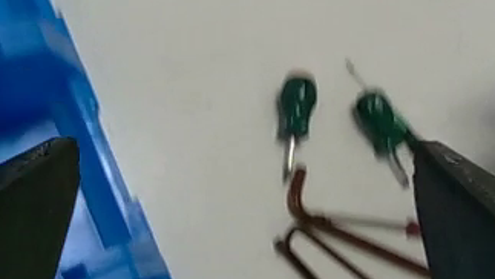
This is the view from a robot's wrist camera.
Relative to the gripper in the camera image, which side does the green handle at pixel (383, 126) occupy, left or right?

right

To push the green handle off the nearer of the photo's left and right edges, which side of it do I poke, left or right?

left

